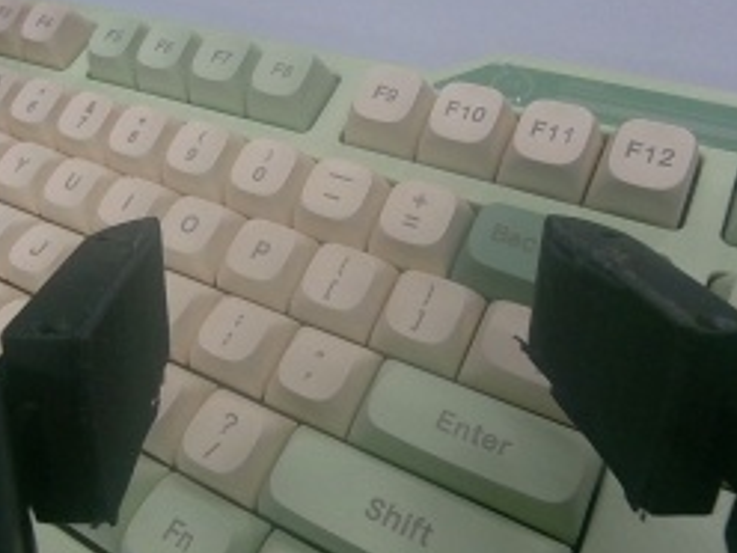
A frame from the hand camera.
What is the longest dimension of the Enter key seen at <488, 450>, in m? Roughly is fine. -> Tip to tip, the Enter key seen at <488, 450> measures about 0.04 m.
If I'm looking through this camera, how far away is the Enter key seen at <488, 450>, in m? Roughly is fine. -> The distance from the camera to the Enter key seen at <488, 450> comes out to 0.11 m.
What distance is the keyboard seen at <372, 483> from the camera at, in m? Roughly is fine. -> The distance from the camera to the keyboard seen at <372, 483> comes out to 0.11 m.
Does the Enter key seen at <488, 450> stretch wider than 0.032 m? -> no
